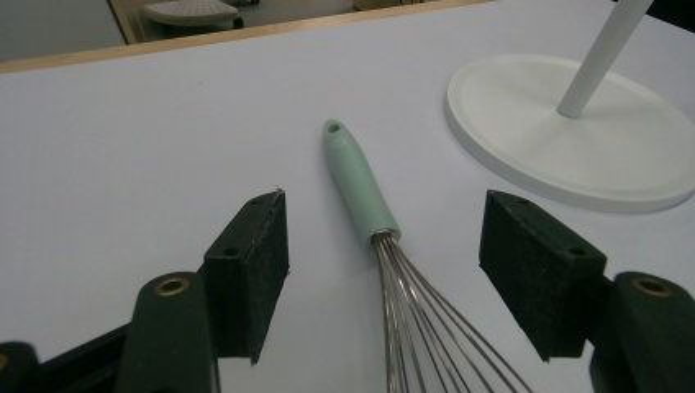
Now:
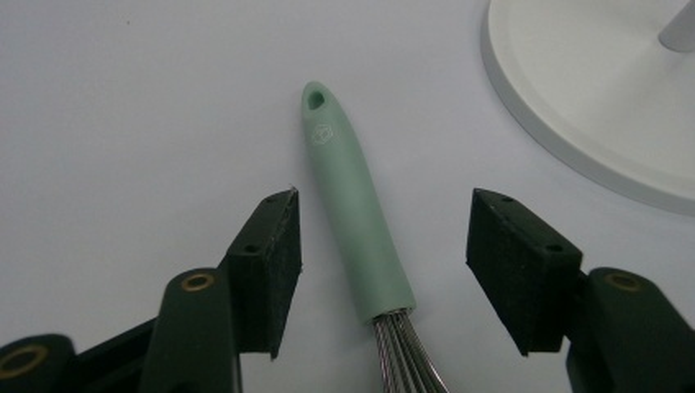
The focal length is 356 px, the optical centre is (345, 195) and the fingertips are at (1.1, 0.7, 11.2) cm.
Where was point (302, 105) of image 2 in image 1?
[323, 133]
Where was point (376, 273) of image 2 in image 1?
[373, 209]
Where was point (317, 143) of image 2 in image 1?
[334, 147]
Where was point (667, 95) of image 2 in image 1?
[563, 140]
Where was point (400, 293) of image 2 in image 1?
[388, 220]
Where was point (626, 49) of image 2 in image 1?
[536, 114]
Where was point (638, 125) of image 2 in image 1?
[546, 154]
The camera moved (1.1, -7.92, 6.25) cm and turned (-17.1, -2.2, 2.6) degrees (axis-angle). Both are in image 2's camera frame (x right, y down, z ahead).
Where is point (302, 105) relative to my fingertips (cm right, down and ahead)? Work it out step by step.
Match in image 1: (323, 133)
Lens distortion: small
Corrected for the turn = (323, 133) rotated by (17.1, 2.2, -2.6) degrees = (330, 15)
Parallax in y = 15 − 105 = -90 px
Pixels from centre = 15 − 195 = -180 px
Depth = (focal length × move down − pixels from centre × move ahead) ÷ parallax = (356 × (-7.92) − (-180) × 6.25) ÷ (-90) = (-2819.52 − (-1125)) ÷ (-90) = -1694.52 ÷ (-90) = 18.8 cm
Right of the camera = (x − centre x) × depth ÷ focal length = (302 − 345) × 18.8 ÷ 356 = -2.3 cm
Down from the camera = (y − centre y) × depth ÷ focal length = (105 − 195) × 18.8 ÷ 356 = -4.8 cm
From the fingertips = (right, down, depth) − fingertips = (-2.3, -4.8, 18.8) − (1.1, 0.7, 11.2) = (-3.4, -5.5, 7.6) cm
Would the fingertips close on that exact spot? no
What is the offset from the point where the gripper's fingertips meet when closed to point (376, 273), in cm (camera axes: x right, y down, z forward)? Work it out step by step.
Match in image 1: (373, 209)
Lens distortion: small
Corrected for the turn = (373, 209) rotated by (17.1, 2.2, -2.6) degrees = (386, 99)
Parallax in y = 99 − 273 = -174 px
Pixels from centre = 99 − 195 = -96 px
Depth = (focal length × move down − pixels from centre × move ahead) ÷ parallax = (356 × (-7.92) − (-96) × 6.25) ÷ (-174) = (-2819.52 − (-600)) ÷ (-174) = -2219.52 ÷ (-174) = 12.8 cm
Right of the camera = (x − centre x) × depth ÷ focal length = (376 − 345) × 12.8 ÷ 356 = 1.1 cm
Down from the camera = (y − centre y) × depth ÷ focal length = (273 − 195) × 12.8 ÷ 356 = 2.8 cm
From the fingertips = (right, down, depth) − fingertips = (1.1, 2.8, 12.8) − (1.1, 0.7, 11.2) = (0.0, 2.1, 1.6) cm
Would the fingertips close on that exact spot? no
